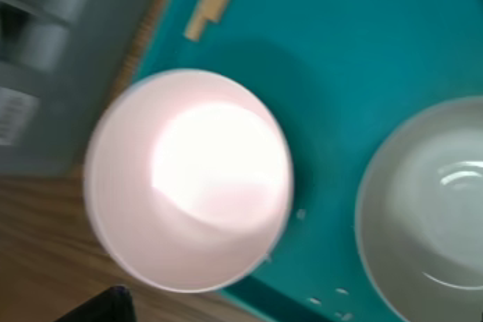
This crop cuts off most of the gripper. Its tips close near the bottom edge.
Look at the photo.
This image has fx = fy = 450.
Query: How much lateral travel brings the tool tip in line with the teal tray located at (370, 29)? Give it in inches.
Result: 1.5 inches to the right
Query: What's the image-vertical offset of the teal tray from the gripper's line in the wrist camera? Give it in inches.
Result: 0.8 inches up
